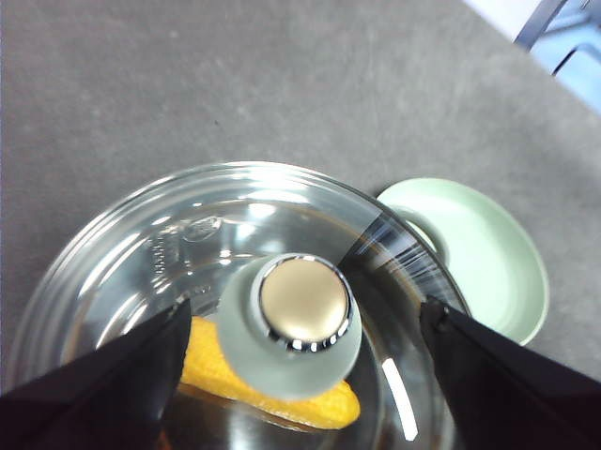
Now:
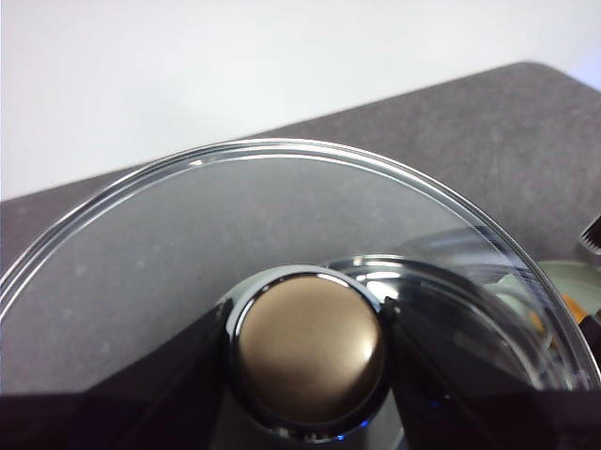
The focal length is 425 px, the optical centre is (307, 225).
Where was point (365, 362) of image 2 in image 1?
moved
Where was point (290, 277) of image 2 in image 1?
moved
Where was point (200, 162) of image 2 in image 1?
moved
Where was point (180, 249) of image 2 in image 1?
out of view
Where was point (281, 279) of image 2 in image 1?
moved
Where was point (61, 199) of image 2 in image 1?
out of view
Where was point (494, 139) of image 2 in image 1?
[370, 38]
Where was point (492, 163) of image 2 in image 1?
[368, 66]
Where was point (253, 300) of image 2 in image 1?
moved
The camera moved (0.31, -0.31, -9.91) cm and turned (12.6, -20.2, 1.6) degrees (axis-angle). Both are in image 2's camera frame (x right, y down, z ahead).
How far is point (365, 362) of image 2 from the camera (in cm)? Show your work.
In image 1: it moved, so can't triangulate
Estimated depth ~ 10.6 cm
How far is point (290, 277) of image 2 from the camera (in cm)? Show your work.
In image 1: it moved, so can't triangulate
Estimated depth ~ 11.3 cm
